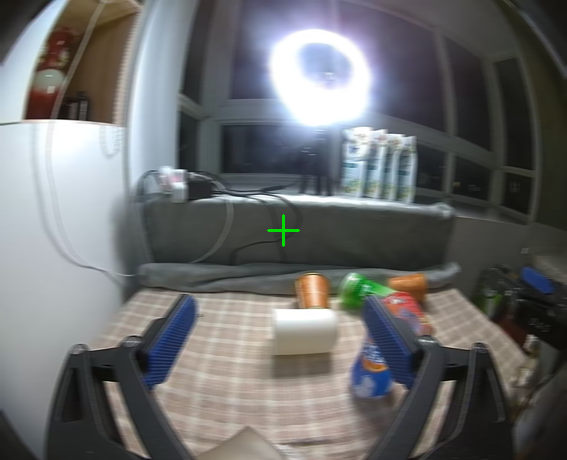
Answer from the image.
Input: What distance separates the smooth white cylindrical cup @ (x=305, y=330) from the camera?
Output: 284 mm.
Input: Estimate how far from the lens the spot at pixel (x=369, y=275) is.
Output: 464 mm.
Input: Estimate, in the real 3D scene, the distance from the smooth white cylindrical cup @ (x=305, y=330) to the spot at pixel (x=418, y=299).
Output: 285 mm.
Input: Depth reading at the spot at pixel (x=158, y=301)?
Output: 405 mm.
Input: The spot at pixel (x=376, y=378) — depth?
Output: 197 mm.
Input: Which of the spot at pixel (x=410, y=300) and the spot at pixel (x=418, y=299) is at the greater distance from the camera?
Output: The spot at pixel (x=418, y=299).
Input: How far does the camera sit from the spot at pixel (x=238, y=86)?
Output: 1006 mm.
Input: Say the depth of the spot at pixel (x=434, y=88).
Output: 989 mm.
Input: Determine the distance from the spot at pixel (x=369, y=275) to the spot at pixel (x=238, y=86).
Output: 1164 mm.
